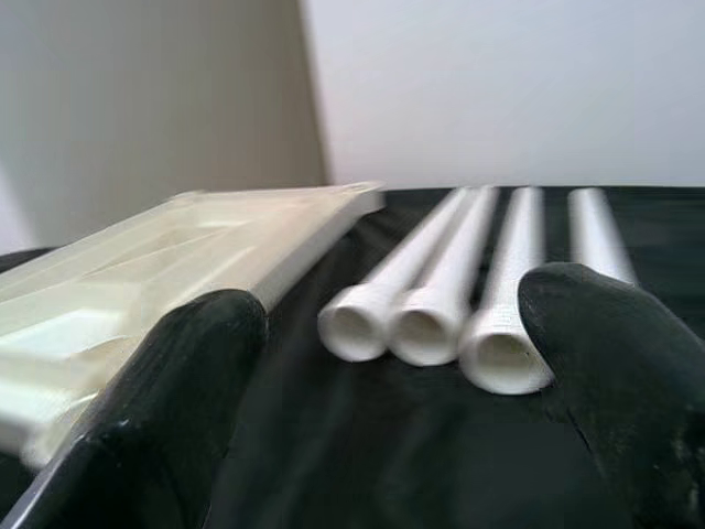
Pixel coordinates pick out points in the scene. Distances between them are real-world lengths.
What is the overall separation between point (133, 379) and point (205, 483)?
2.0 centimetres

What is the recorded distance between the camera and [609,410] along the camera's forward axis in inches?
2.68

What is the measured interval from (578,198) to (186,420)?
0.576 m

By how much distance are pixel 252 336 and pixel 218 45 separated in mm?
921

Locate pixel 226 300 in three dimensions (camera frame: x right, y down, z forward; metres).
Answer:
(-0.025, 0.008, 0.087)

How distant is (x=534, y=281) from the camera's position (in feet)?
0.314

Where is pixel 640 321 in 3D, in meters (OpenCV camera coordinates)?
(0.045, 0.010, 0.069)

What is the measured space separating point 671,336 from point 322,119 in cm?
66.4

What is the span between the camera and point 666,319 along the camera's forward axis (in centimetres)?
6.9

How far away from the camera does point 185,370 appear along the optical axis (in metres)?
0.067

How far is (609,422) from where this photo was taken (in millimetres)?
68

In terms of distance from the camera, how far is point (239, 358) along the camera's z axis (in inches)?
3.22

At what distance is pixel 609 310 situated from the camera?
73 mm

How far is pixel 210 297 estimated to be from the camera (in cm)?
8.7

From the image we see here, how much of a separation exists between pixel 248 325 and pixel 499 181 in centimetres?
55.1

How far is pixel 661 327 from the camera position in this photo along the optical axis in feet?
0.220

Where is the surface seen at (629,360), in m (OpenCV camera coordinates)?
(0.040, 0.015, 0.065)
